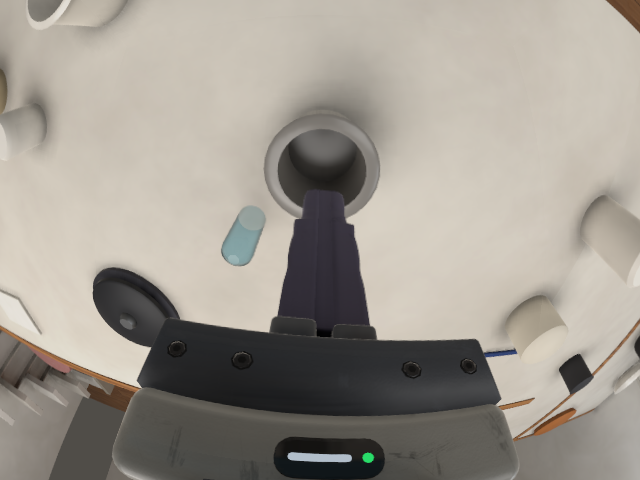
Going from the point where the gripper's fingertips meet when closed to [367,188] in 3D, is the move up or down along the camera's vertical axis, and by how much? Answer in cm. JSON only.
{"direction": "up", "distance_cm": 2.2}

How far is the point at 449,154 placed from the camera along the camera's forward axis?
0.30 metres

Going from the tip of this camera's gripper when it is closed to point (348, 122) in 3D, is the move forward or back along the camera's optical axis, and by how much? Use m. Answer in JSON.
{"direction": "forward", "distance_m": 0.042}

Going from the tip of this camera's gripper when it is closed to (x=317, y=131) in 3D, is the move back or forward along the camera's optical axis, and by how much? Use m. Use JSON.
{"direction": "forward", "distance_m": 0.119}

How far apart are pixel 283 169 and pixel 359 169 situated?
0.238ft

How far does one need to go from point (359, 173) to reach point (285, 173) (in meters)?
0.07

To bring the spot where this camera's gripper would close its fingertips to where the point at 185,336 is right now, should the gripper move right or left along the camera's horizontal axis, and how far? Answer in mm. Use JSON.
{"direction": "left", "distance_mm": 33}

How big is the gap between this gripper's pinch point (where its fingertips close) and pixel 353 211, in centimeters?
8.8

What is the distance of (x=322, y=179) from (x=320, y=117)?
0.11 metres

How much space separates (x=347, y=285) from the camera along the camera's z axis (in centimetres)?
9.4

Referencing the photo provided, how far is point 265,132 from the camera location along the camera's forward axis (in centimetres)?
29.6

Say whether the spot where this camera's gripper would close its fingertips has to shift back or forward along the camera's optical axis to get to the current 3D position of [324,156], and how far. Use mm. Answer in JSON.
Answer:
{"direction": "forward", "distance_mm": 134}

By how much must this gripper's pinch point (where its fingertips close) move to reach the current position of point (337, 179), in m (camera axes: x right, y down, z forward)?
(0.017, -0.045, 0.144)

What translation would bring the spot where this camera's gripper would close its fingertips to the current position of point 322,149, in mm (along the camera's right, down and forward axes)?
(1, -75, 130)

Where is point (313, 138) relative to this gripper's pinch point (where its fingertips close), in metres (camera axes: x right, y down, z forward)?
(-0.009, -0.086, 0.123)

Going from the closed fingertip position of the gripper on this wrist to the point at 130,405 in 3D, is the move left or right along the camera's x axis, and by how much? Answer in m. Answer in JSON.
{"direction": "left", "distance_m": 0.039}

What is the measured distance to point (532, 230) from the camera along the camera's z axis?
0.35 m

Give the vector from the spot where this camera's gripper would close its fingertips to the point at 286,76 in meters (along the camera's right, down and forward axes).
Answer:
(-0.037, -0.148, 0.096)

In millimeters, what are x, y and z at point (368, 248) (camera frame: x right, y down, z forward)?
(64, 11, 376)

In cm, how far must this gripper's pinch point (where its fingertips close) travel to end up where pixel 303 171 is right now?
15.5
